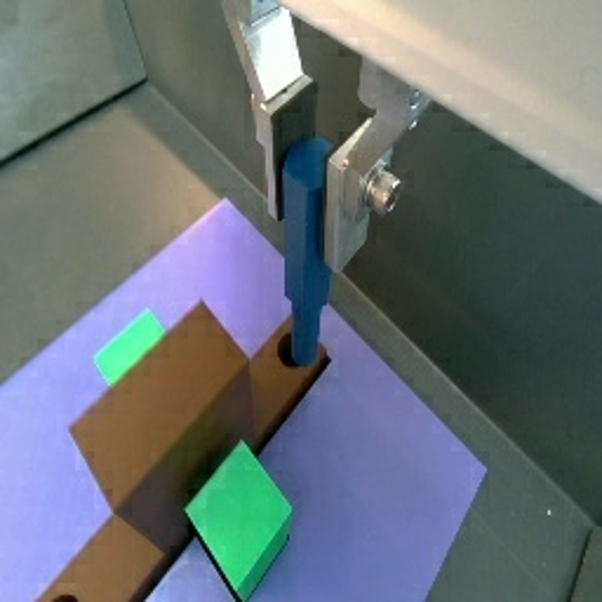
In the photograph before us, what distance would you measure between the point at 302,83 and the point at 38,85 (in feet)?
1.27

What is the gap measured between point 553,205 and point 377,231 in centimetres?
12.0

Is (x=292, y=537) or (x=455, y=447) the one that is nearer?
(x=292, y=537)

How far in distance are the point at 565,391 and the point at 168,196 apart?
35.0cm

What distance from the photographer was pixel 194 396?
13.7cm

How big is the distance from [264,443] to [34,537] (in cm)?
12.0

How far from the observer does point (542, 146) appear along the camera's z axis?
0.202 feet

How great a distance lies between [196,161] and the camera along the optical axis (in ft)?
1.27

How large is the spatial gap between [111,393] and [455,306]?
0.766 feet

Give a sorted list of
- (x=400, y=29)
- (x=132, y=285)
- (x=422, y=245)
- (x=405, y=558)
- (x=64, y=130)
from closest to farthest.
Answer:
(x=400, y=29) → (x=405, y=558) → (x=132, y=285) → (x=422, y=245) → (x=64, y=130)

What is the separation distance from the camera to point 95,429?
0.13 metres

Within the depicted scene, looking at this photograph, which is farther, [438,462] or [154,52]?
[154,52]

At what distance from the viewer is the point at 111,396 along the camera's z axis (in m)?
0.13

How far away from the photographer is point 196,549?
183 millimetres

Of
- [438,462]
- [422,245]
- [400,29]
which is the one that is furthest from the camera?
[422,245]

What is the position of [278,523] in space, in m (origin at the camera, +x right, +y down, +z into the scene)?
(-0.006, 0.064, 0.141)

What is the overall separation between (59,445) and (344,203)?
0.19m

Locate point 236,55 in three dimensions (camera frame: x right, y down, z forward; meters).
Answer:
(-0.052, -0.164, 0.325)

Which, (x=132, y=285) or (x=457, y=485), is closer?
(x=457, y=485)

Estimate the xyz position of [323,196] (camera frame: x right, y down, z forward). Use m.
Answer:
(0.010, -0.028, 0.129)

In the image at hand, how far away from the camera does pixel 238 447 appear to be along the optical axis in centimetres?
15.2

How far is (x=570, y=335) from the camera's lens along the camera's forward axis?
0.742 feet

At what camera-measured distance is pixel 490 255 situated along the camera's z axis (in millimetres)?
244
